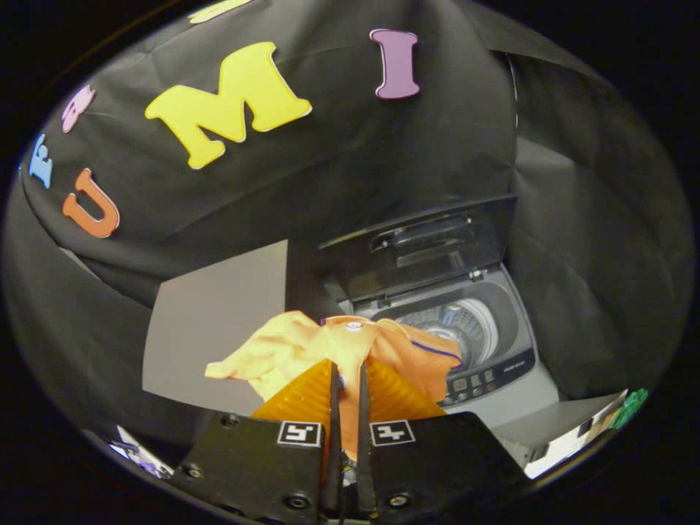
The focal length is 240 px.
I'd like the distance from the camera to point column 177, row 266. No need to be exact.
76 cm.
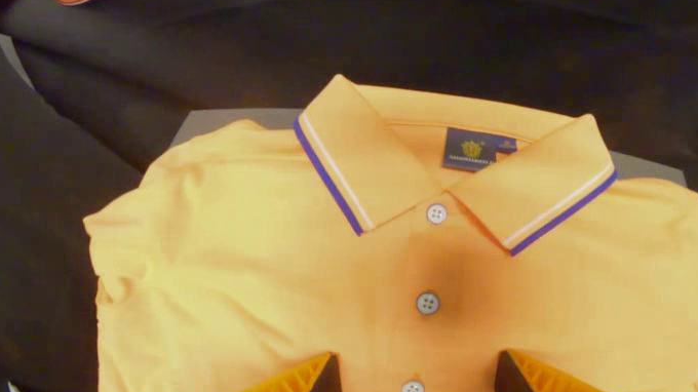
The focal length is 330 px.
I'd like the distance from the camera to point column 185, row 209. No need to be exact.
15 cm.
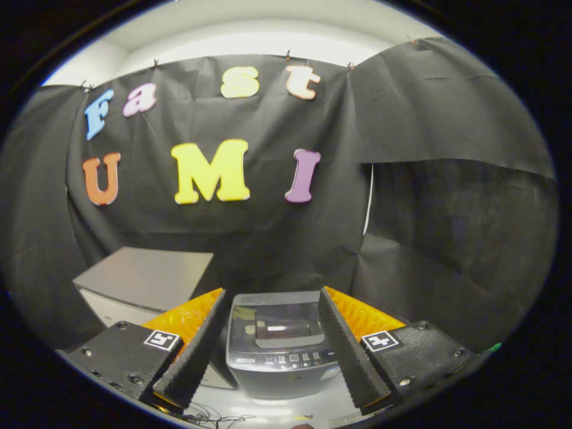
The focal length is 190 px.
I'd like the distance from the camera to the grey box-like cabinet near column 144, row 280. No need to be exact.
33 cm.
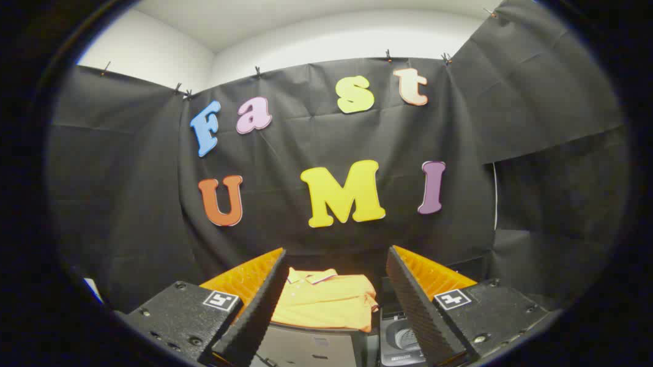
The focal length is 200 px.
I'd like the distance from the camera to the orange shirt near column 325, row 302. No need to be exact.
40 cm.
